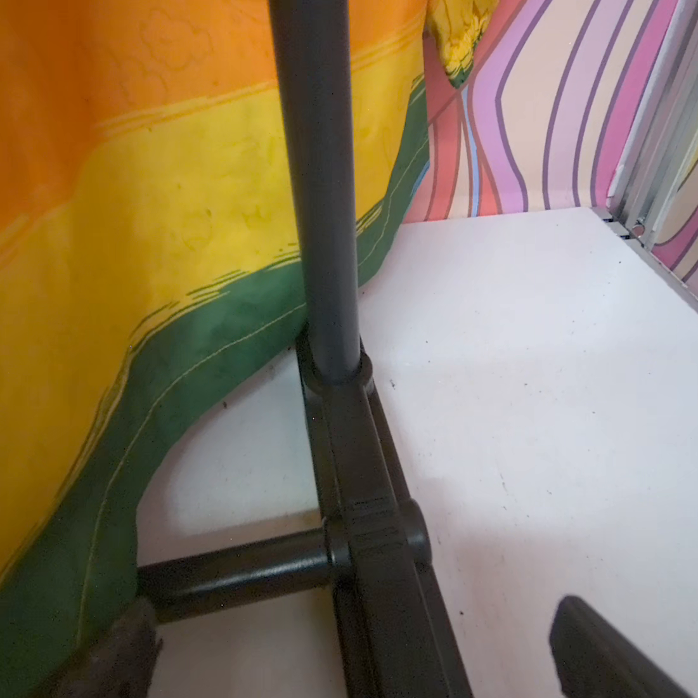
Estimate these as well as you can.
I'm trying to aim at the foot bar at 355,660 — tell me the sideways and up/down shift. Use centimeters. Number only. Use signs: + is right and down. [+0.0, +4.4]
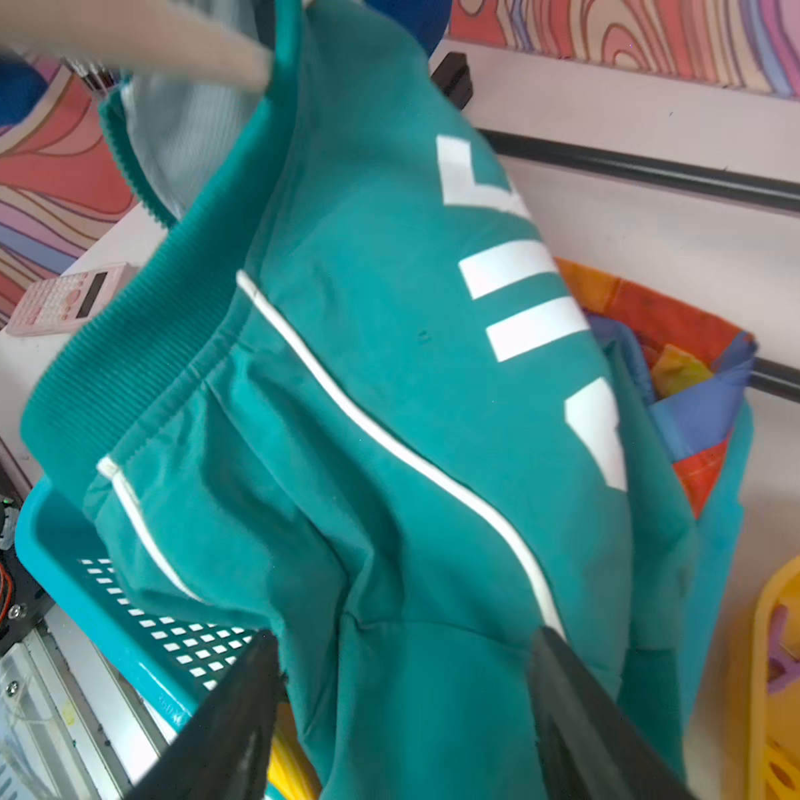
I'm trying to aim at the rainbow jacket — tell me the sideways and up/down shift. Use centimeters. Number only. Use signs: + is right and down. [+13.5, -0.4]
